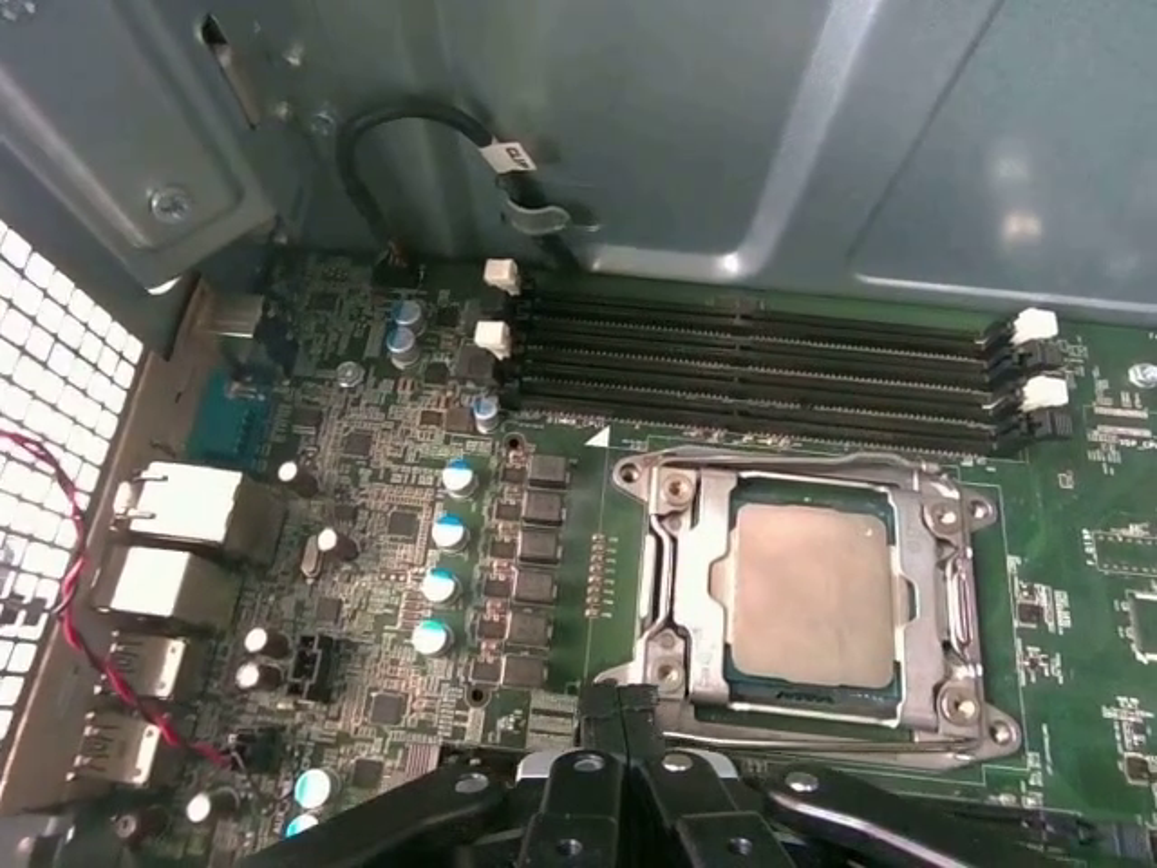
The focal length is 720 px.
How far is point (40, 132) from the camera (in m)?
0.12
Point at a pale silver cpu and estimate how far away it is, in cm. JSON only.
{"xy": [814, 588], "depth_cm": 17.6}
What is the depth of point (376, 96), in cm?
16.5
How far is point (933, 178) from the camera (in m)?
0.17
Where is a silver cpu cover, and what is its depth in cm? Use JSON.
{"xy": [939, 599], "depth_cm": 17.6}
